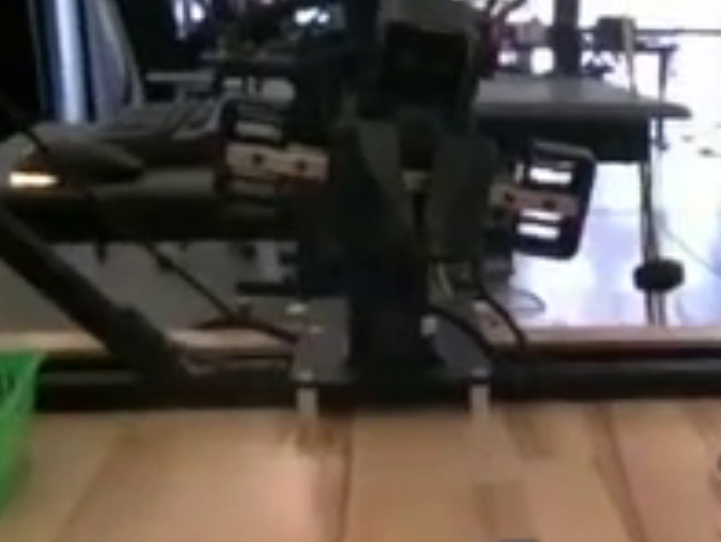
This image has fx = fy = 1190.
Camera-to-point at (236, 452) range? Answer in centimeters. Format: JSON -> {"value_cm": 69.0}
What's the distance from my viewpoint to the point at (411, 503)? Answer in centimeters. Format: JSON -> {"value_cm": 60.9}
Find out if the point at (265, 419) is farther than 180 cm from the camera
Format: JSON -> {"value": false}
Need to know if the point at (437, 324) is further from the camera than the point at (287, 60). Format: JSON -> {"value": true}
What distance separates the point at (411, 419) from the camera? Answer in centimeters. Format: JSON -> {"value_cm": 73.4}
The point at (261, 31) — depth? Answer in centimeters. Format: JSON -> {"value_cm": 64.4}
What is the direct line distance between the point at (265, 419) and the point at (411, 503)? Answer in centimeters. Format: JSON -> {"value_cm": 16.2}
